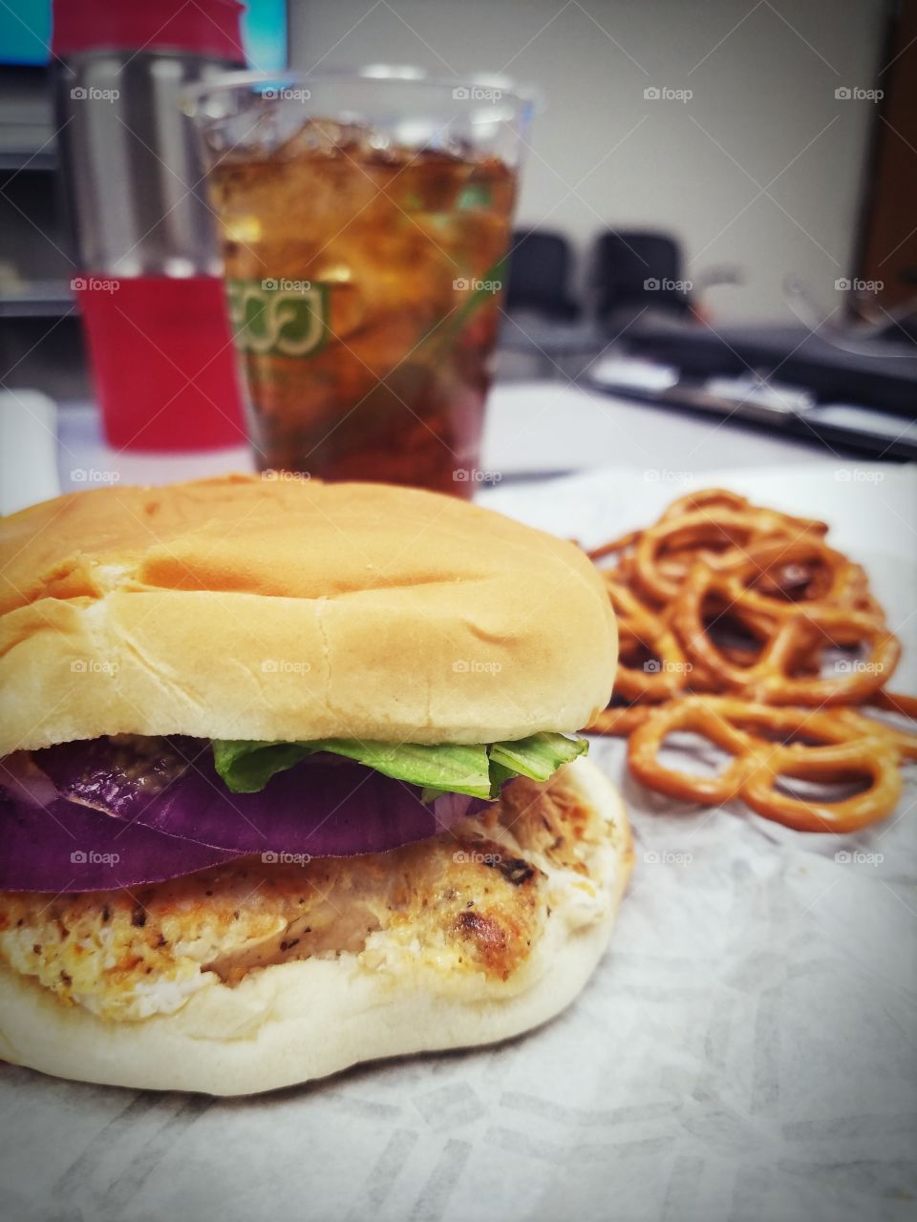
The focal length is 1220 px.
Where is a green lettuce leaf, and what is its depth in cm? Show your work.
Location: (404, 763)
Edges: (217, 763), (587, 748)
Size in the image = √((587 − 217)² + (763 − 748)²) = 370 px
True size ≈ 6.7 cm
Depth = focal length × true size ÷ size in the image = 1220 × 6.7 ÷ 370 = 22.1 cm
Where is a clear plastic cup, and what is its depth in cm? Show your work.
Location: (363, 263)
Edges: (345, 73), (385, 479)
Size in the image = √((385 − 345)² + (479 − 73)²) = 408 px
True size ≈ 10.9 cm
Depth = focal length × true size ÷ size in the image = 1220 × 10.9 ÷ 408 = 32.6 cm
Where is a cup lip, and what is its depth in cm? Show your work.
Location: (359, 73)
Edges: (179, 93), (536, 91)
Size in the image = √((536 − 179)² + (93 − 91)²) = 357 px
True size ≈ 9.0 cm
Depth = focal length × true size ÷ size in the image = 1220 × 9.0 ÷ 357 = 30.8 cm
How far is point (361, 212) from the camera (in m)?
0.317
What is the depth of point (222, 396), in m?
0.438
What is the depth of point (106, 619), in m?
0.220
